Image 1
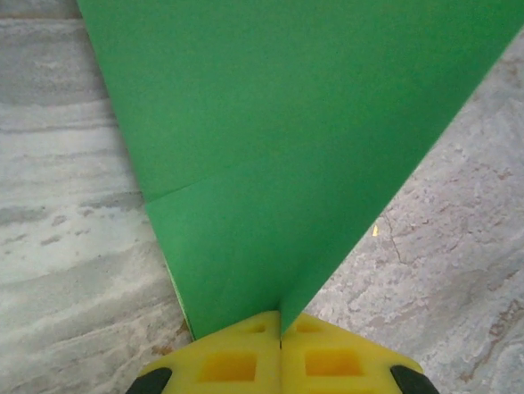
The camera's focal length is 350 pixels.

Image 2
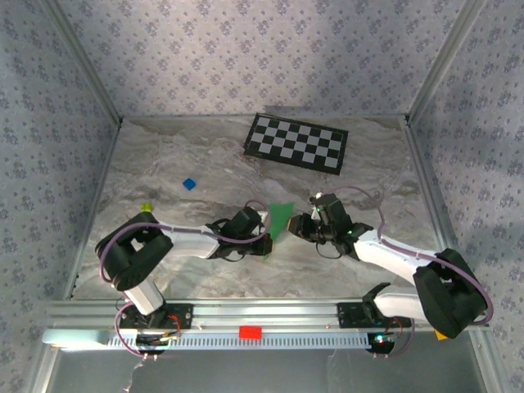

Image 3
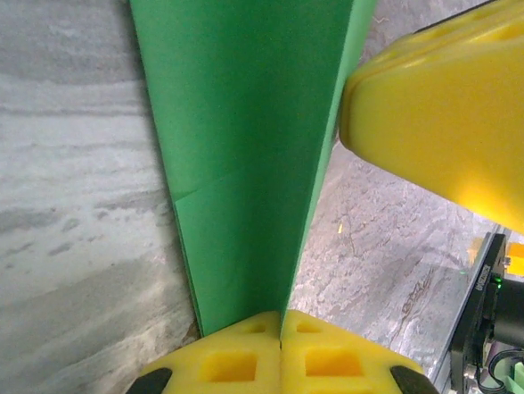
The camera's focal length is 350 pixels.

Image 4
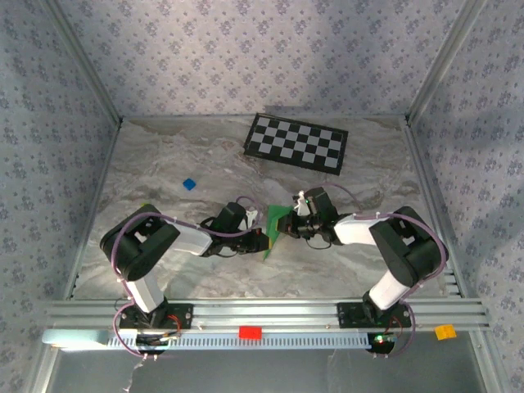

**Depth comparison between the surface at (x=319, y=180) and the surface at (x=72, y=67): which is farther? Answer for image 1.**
The surface at (x=319, y=180).

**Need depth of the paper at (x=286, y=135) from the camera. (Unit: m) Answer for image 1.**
0.096 m.

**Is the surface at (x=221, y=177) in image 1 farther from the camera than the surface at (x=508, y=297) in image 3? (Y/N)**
N.

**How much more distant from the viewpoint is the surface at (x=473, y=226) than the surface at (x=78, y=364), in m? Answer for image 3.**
0.240 m.

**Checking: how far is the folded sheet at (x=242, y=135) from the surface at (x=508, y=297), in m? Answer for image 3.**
0.358 m.

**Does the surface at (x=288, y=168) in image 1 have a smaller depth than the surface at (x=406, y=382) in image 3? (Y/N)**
N.

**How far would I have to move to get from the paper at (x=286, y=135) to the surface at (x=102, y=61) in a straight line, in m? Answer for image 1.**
0.047 m.

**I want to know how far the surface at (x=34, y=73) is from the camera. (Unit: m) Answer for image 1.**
0.068 m.

